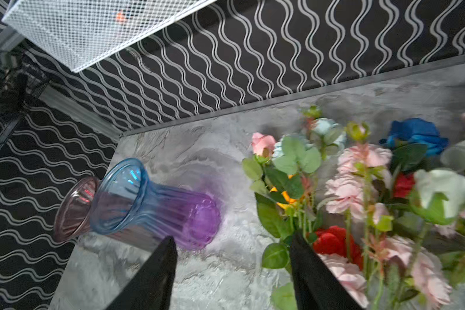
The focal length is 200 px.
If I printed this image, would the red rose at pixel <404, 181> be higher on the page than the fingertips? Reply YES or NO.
YES
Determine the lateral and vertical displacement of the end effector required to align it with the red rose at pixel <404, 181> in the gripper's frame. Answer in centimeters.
24.1 centimeters right / 9.3 centimeters down
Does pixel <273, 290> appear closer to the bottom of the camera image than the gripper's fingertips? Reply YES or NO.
YES
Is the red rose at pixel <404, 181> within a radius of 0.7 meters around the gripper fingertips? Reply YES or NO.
YES
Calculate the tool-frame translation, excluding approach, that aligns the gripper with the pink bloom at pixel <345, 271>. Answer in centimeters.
13.2 centimeters right / 15.3 centimeters down
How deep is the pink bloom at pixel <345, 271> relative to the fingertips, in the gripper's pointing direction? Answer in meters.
0.081 meters
